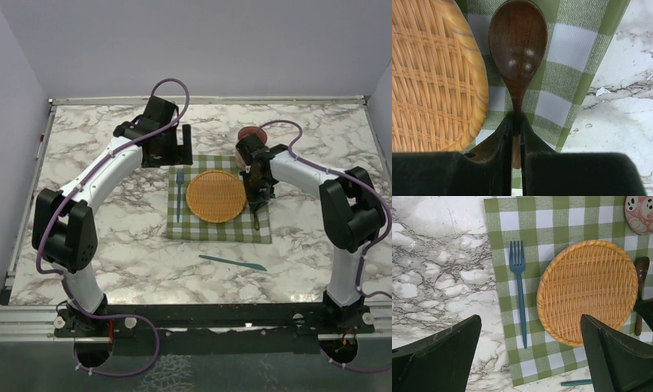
Prompt: Roughly how far is the blue fork @ x=518, y=277 from the spot at x=527, y=366 in the actual scene?
Response: Roughly 15.5 cm.

Prompt: What's the z-distance of the blue fork @ x=518, y=277 from the camera?
Response: Roughly 26.8 cm.

Prompt: What's the distance to the spot at x=401, y=340 from the camera position?
Response: Roughly 27.6 cm.

Prompt: Camera-to-spot at x=539, y=251 range?
Response: Roughly 26.6 cm.

Prompt: From the viewpoint of this shot, is the spot at x=458, y=383 under 20 cm away? Answer yes or no.
Response: Yes.

Prompt: How far off is the spot at x=412, y=235 from whoever took this picture?
Response: Roughly 24.1 cm.

